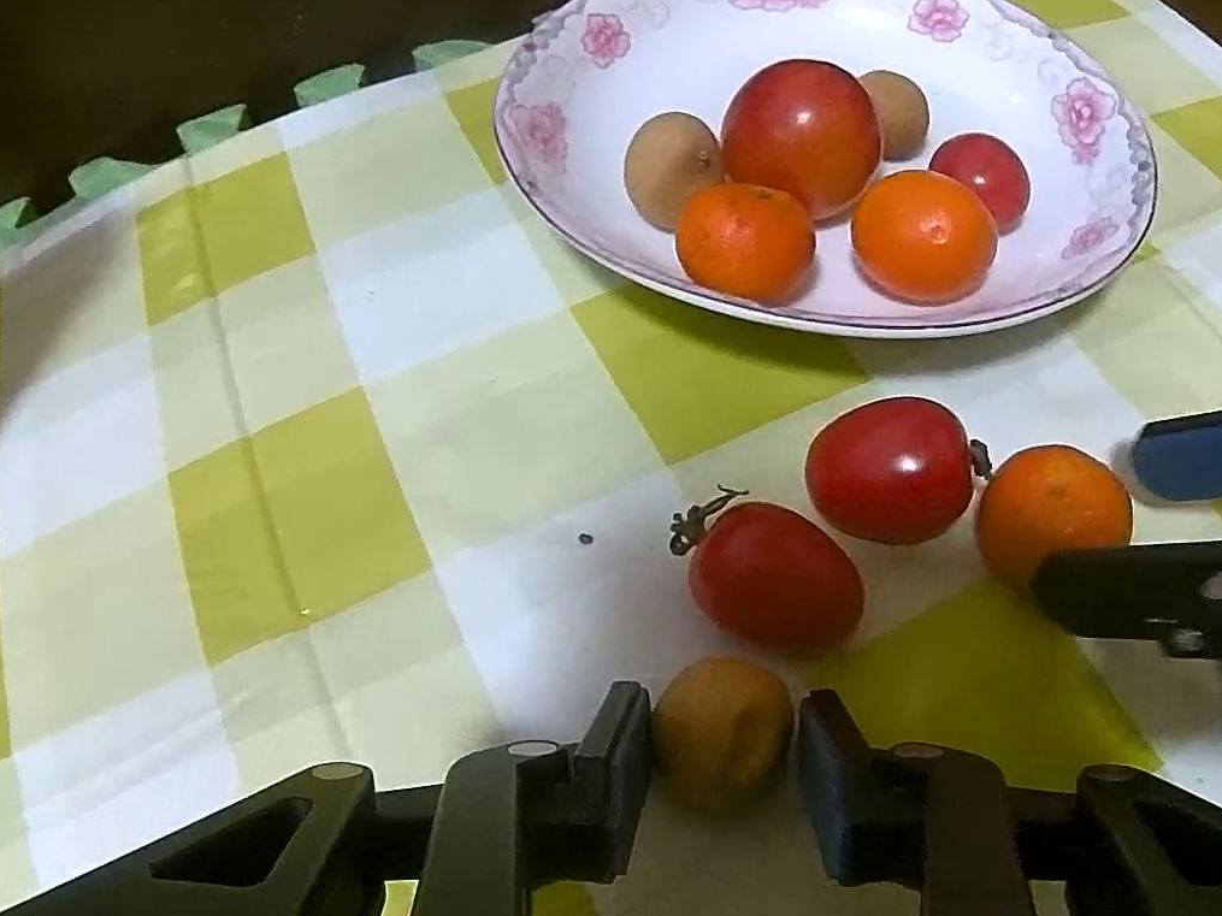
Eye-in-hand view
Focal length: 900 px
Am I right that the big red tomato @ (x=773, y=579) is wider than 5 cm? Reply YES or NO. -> NO
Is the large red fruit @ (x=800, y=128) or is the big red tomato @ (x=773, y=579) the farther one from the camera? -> the large red fruit
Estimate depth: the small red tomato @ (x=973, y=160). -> approx. 22.2 cm
